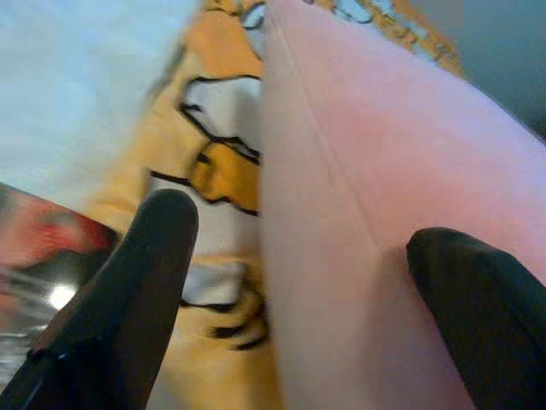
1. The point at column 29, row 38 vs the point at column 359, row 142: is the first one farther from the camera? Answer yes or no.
yes
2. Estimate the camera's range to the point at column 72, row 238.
That's 17.5 centimetres.
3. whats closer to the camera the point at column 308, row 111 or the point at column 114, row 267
The point at column 114, row 267 is closer to the camera.
